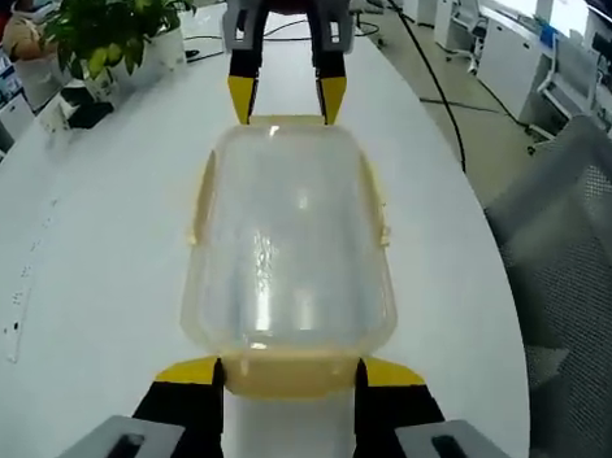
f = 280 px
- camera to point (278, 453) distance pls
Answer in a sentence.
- I'd estimate 151 millimeters.
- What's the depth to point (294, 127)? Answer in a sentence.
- It's about 212 millimeters away.
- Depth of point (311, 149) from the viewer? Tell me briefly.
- Estimated at 207 millimeters.
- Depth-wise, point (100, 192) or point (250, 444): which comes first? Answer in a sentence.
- Point (250, 444) is in front.
